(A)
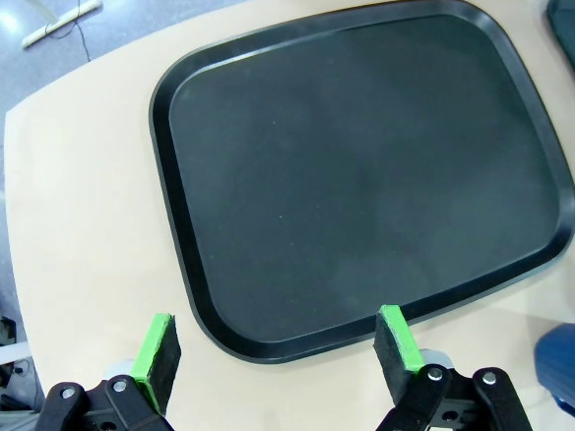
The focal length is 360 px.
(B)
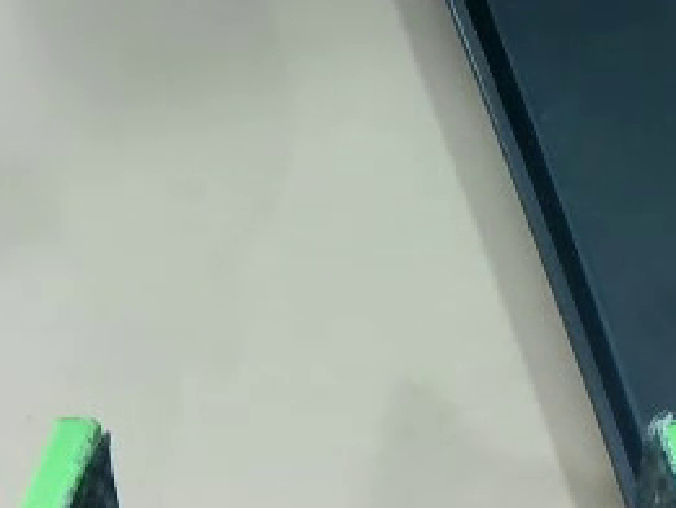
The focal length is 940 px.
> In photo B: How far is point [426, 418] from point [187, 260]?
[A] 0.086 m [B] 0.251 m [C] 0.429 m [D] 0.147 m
A
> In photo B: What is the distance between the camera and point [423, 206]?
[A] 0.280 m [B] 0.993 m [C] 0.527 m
A
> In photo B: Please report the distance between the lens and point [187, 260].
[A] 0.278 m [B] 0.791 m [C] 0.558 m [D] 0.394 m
A
